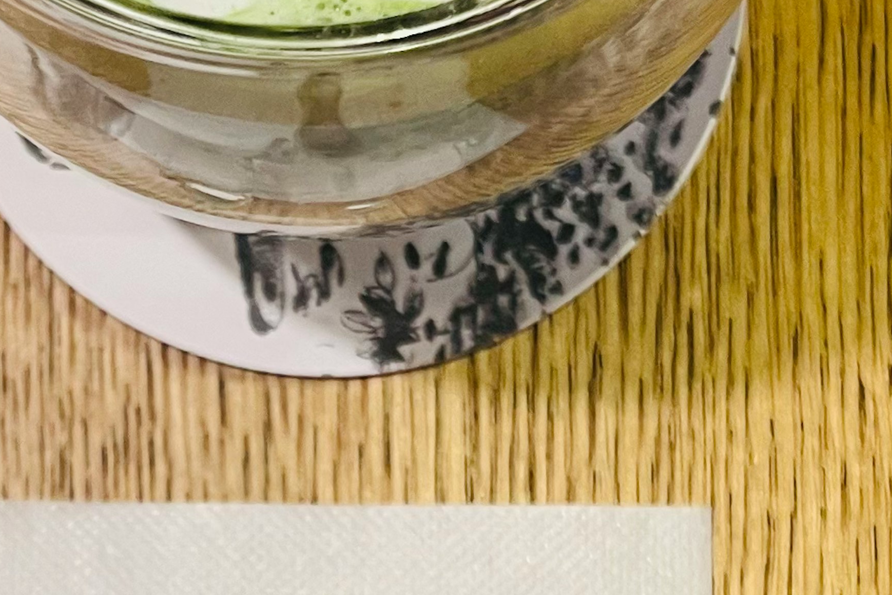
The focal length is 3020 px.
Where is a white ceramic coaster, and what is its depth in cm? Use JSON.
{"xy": [345, 271], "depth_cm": 33.3}
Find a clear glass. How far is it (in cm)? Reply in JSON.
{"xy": [335, 75], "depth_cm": 26.7}
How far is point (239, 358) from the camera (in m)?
0.33
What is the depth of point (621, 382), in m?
0.34
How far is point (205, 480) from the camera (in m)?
0.34
